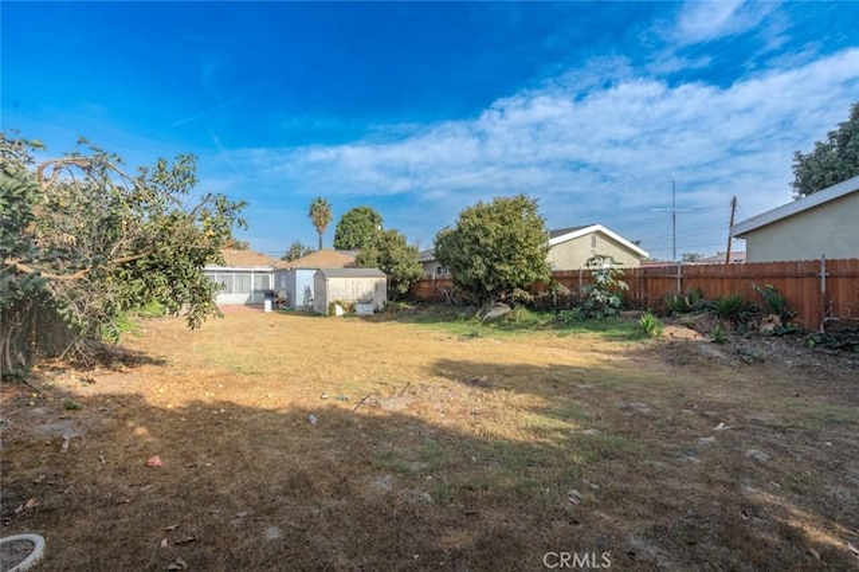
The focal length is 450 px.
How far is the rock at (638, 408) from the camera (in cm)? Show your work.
Edges: (620, 407), (652, 410)
Physical span ≈ 38.1 cm
Span in pixels = √((652 - 620)² + (410 - 407)²) = 32 px
Depth = focal length × physical span / span in pixels = 450 × 38.1 / 32 = 535.8 cm
